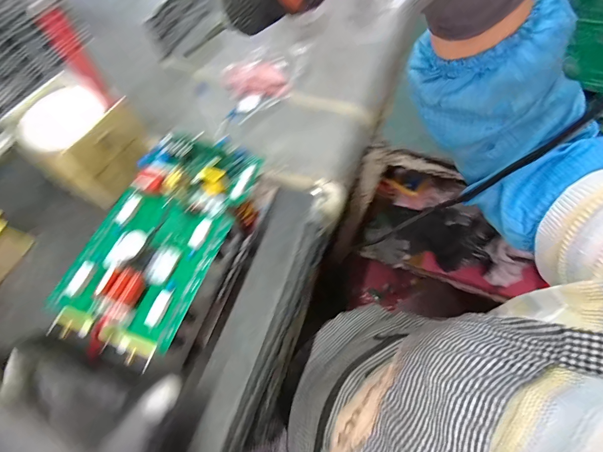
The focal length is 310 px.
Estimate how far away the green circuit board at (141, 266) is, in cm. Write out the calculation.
Opposite edges: (230, 146), (90, 355)
Real size: about 25.0 cm
Apparent size = sqrt((230 - 90)^2 + (355 - 146)^2) = 252 px
Distance = focal length * real size / apparent size = 310 * 25.0 / 252 = 30.8 cm
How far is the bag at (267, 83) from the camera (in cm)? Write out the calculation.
Opposite edges: (229, 93), (313, 45)
Real size: about 17.1 cm
Apparent size = sqrt((313 - 229)^2 + (93 - 45)^2) = 97 px
Distance = focal length * real size / apparent size = 310 * 17.1 / 97 = 54.6 cm
